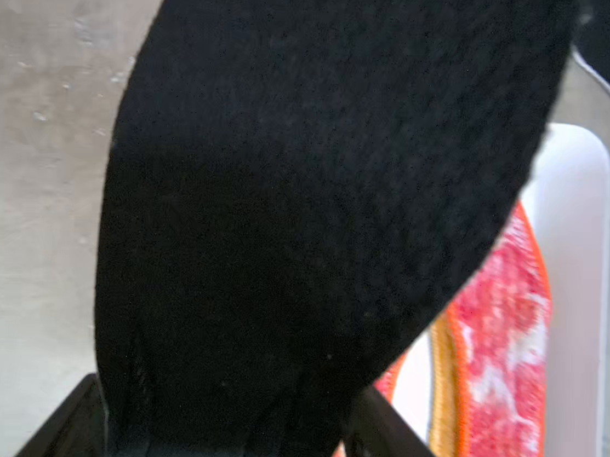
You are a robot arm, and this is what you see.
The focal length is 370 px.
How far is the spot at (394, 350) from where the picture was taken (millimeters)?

94 mm

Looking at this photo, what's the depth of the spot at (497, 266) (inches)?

10.2 in

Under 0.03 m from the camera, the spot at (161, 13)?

No

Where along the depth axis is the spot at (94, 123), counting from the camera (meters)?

0.196 m

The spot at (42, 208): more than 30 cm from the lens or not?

No

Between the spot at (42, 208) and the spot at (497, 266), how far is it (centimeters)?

27.7 cm

